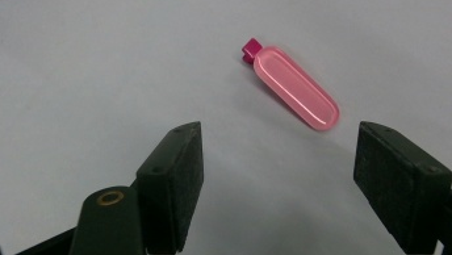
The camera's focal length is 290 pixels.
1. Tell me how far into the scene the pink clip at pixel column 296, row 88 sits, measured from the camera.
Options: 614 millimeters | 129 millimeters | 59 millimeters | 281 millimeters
129 millimeters
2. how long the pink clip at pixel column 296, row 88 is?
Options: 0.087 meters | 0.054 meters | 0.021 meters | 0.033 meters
0.054 meters
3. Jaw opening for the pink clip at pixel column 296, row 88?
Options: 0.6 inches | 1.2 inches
0.6 inches
